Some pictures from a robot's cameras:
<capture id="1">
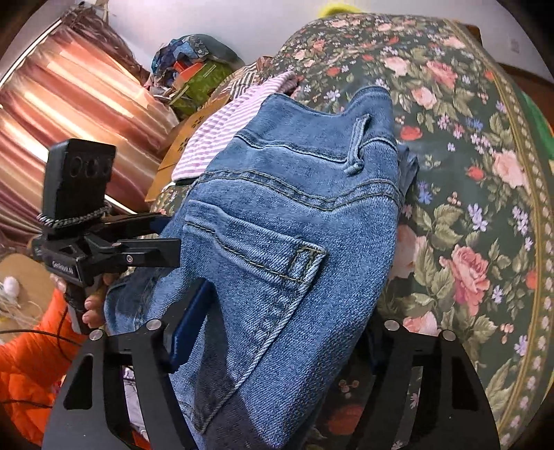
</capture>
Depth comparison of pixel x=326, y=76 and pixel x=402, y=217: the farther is pixel x=326, y=76.
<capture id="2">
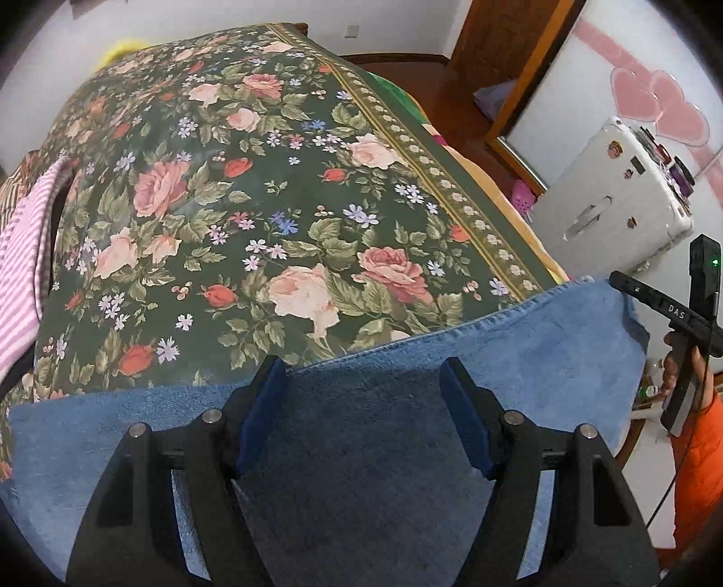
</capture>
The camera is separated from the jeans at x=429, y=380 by 5.1in.
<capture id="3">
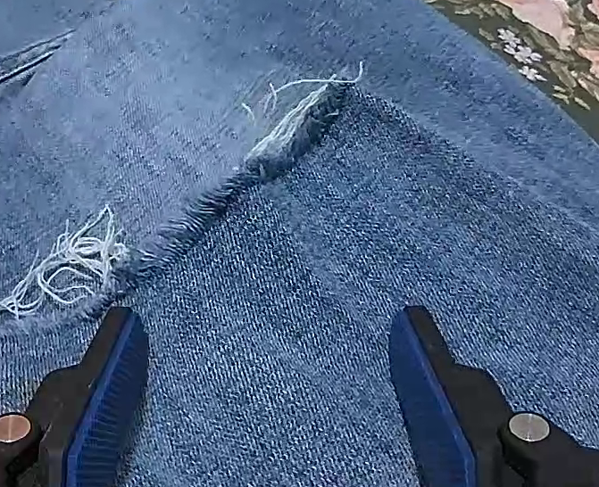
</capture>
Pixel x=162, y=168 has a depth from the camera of 5.8in.
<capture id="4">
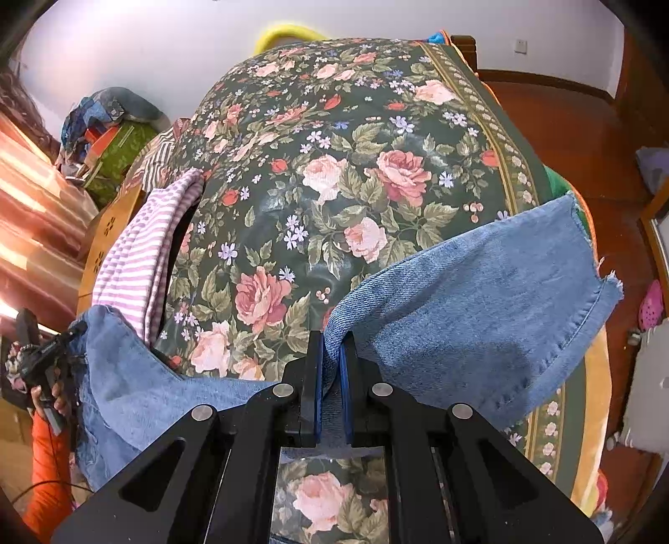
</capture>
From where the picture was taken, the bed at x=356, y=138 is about 9.0in away.
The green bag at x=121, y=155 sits 40.9in from the camera.
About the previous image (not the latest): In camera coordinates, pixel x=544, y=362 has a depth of 4.5in.
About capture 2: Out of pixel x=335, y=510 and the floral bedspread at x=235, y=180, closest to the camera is pixel x=335, y=510.
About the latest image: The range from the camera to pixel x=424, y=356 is 5.5in.
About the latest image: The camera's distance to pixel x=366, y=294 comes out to 4.8in.
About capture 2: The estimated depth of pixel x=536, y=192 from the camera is 40.3in.
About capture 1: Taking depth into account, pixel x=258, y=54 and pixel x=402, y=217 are 70.6in apart.
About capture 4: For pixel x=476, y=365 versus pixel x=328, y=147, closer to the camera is pixel x=476, y=365.
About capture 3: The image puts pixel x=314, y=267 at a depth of 5.2in.
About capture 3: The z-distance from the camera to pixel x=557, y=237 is 5.0in.
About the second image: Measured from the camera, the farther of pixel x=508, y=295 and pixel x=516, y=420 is pixel x=508, y=295.
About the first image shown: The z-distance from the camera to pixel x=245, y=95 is 16.9in.
